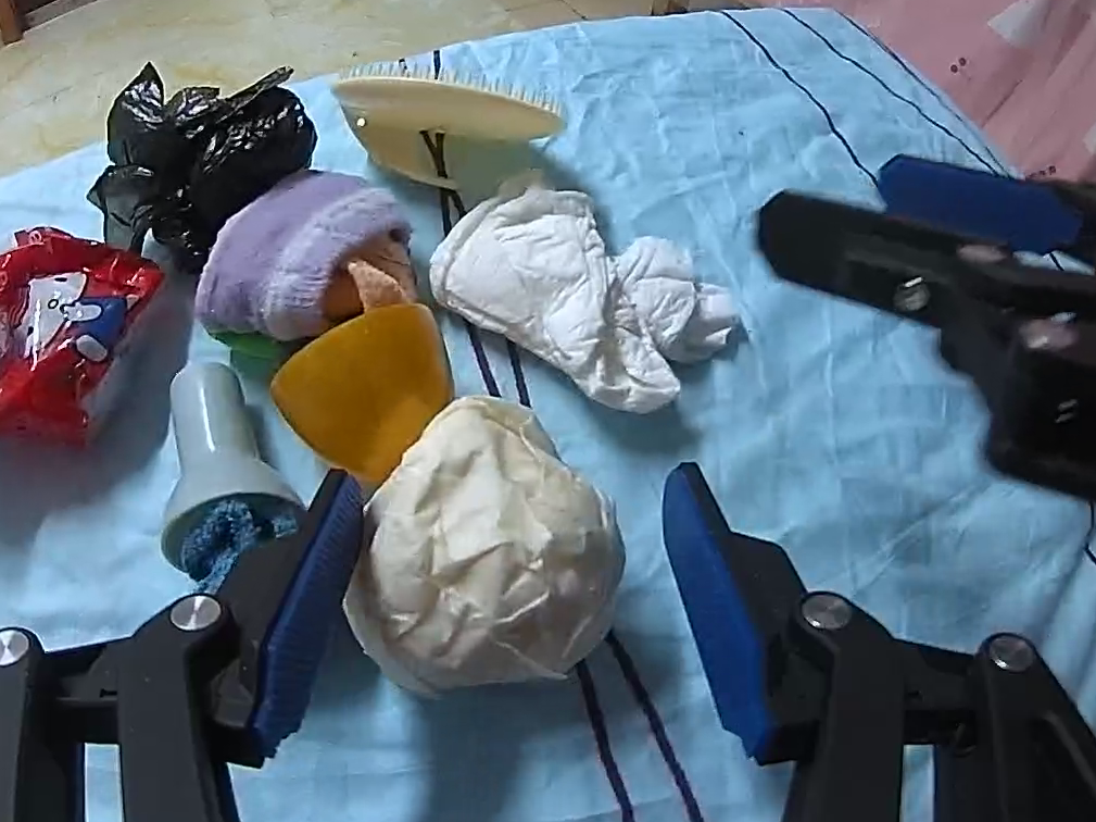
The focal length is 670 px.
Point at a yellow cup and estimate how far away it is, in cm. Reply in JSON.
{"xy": [362, 391], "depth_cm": 13.7}
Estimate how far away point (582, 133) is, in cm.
23.7
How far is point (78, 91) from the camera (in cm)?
150.9
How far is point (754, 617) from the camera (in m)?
0.076
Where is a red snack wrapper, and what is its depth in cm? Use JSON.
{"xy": [60, 302], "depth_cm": 14.8}
